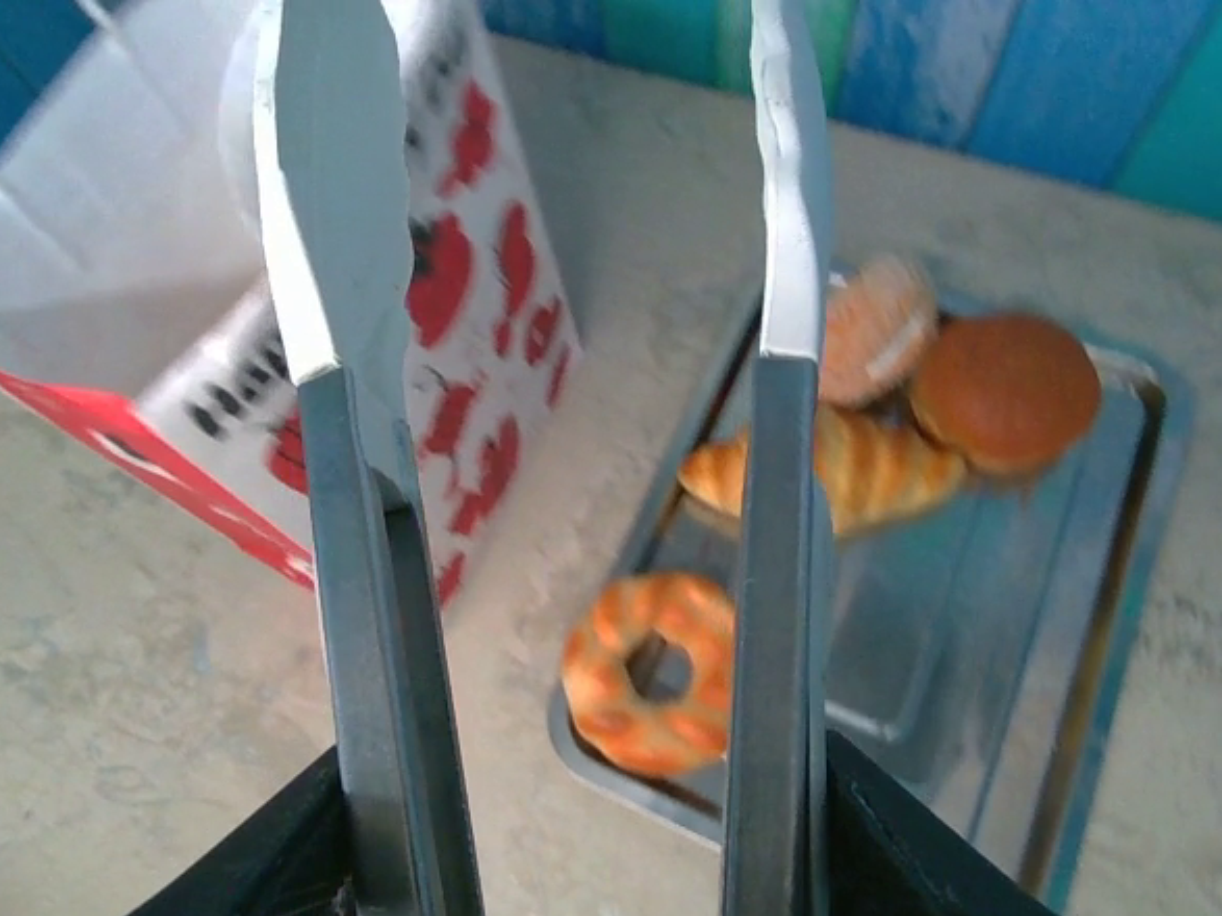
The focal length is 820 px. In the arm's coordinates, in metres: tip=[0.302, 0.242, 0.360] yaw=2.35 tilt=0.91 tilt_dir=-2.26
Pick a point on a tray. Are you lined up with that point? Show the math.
Tray: pixel (985, 615)
Spot straight below the gripper: (685, 841)
Offset right in the image ≈ 0.165 m
Offset up in the image ≈ 0.109 m
Image right, in the arm's axes = (cos(yaw), sin(yaw)) = (cos(2.35), sin(2.35)) = (-0.703, 0.711)
Image up, in the arm's axes = (-sin(yaw), cos(yaw)) = (-0.711, -0.703)
Move = offset right · image right + offset up · image up = 0.165 · (-0.703, 0.711) + 0.109 · (-0.711, -0.703) = (-0.193, 0.041) m
Target = tip + move = (0.302, 0.242) + (-0.193, 0.041) = (0.109, 0.283) m
Distance to move = √((-0.193)² + 0.041²) = 0.197 m
Lined up (within 0.02 m)? 0.197 ≥ 0.02, so no
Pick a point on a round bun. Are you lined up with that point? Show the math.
Round bun: pixel (1004, 390)
Spot straight below the gripper: (685, 841)
Offset right in the image ≈ 0.183 m
Offset up in the image ≈ 0.218 m
Image right, in the arm's axes = (cos(yaw), sin(yaw)) = (cos(2.35), sin(2.35)) = (-0.703, 0.711)
Image up, in the arm's axes = (-sin(yaw), cos(yaw)) = (-0.711, -0.703)
Move = offset right · image right + offset up · image up = 0.183 · (-0.703, 0.711) + 0.218 · (-0.711, -0.703) = (-0.284, -0.023) m
Target = tip + move = (0.302, 0.242) + (-0.284, -0.023) = (0.018, 0.219) m
Distance to move = √((-0.284)² + (-0.023)²) = 0.285 m
Lined up (within 0.02 m)? 0.285 ≥ 0.02, so no
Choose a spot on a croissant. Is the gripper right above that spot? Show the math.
Croissant: pixel (883, 473)
Spot straight below the gripper: (685, 841)
Offset right in the image ≈ 0.116 m
Offset up in the image ≈ 0.178 m
Image right, in the arm's axes = (cos(yaw), sin(yaw)) = (cos(2.35), sin(2.35)) = (-0.703, 0.711)
Image up, in the arm's axes = (-sin(yaw), cos(yaw)) = (-0.711, -0.703)
Move = offset right · image right + offset up · image up = 0.116 · (-0.703, 0.711) + 0.178 · (-0.711, -0.703) = (-0.208, -0.043) m
Target = tip + move = (0.302, 0.242) + (-0.208, -0.043) = (0.094, 0.199) m
Distance to move = √((-0.208)² + (-0.043)²) = 0.212 m
Lined up (within 0.02 m)? 0.212 ≥ 0.02, so no
